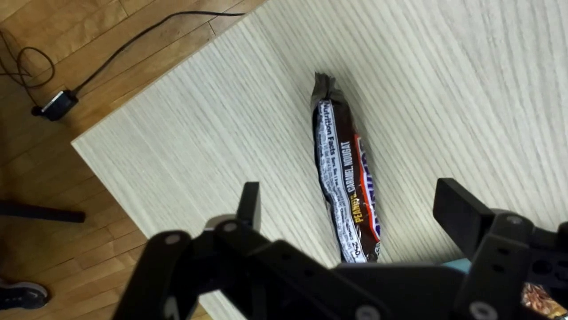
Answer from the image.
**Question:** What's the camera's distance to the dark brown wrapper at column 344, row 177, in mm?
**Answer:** Approx. 203 millimeters

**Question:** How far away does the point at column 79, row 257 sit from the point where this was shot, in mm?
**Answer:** Approx. 1240 millimeters

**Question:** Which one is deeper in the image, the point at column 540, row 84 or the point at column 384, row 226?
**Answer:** The point at column 384, row 226

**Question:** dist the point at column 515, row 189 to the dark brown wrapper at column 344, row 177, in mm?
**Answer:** Approx. 116 millimeters

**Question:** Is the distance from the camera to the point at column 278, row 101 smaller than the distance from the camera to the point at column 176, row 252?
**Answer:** No

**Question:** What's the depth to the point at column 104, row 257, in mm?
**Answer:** Approx. 1224 millimeters

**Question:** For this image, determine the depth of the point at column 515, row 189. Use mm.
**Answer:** Approx. 214 millimeters

